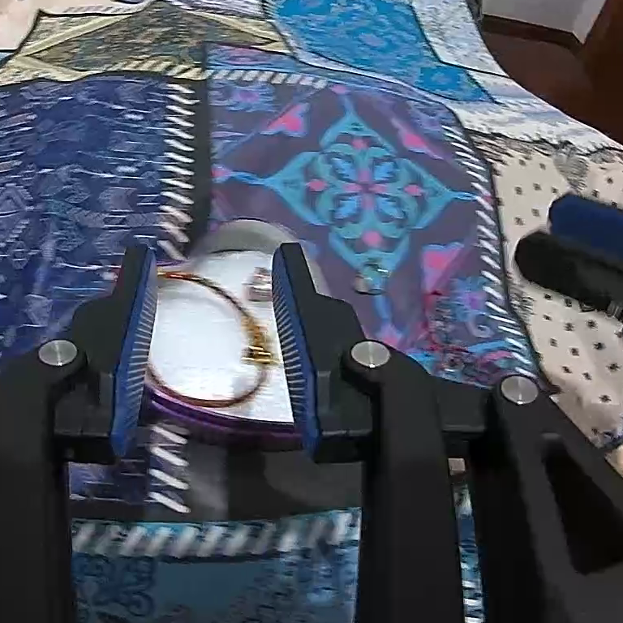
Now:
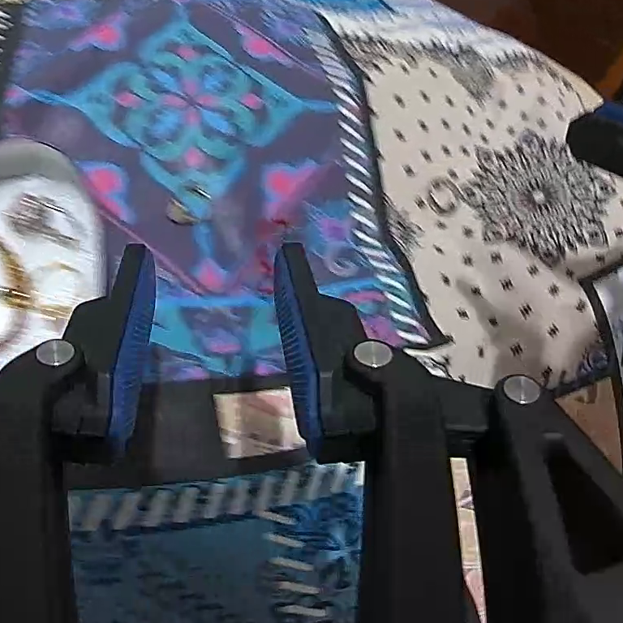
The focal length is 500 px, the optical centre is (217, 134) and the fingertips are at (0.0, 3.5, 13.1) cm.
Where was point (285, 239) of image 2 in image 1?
[438, 308]
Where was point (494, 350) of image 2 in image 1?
[588, 400]
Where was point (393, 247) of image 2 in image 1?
[515, 315]
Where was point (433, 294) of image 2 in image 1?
[544, 353]
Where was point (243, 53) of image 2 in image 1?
[401, 145]
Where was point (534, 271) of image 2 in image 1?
[619, 336]
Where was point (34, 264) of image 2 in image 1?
[273, 327]
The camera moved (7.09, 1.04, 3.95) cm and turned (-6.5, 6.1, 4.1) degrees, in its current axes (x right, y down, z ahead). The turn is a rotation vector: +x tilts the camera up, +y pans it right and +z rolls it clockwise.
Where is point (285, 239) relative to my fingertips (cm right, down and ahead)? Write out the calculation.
Same point in image 1: (438, 308)
Lens distortion: too large to triangulate
Estimated depth ~ 23.2 cm
Right of the camera = (x - centre x) * depth / focal length = (285 - 217) * 23.2 / 500 = 3.2 cm
Down from the camera = (y - centre y) * depth / focal length = (239 - 134) * 23.2 / 500 = 4.9 cm
From the fingertips = (right, down, depth) - fingertips = (3.2, 4.9, 23.2) - (0.0, 3.5, 13.1) = (3.2, 1.4, 10.1) cm
Between the fingers? no
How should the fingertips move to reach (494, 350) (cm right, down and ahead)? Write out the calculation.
Same point in image 1: (588, 400)
Lens distortion: too large to triangulate
Estimated depth ~ 20.9 cm
Right of the camera ~ 14.1 cm
Down from the camera ~ 11.0 cm
From the fingertips = (right, down, depth) - fingertips = (14.1, 11.0, 20.9) - (0.0, 3.5, 13.1) = (14.1, 7.5, 7.8) cm
Between the fingers? no
